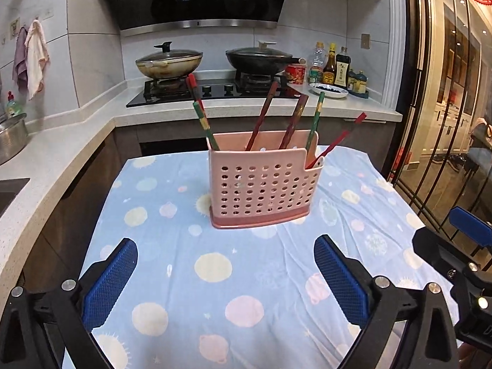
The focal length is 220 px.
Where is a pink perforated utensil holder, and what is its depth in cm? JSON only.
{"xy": [263, 186], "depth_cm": 31.6}
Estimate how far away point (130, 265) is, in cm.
9.9
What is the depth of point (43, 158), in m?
0.460
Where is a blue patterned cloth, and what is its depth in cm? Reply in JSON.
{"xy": [218, 316], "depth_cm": 23.0}
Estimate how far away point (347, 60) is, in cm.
90.6
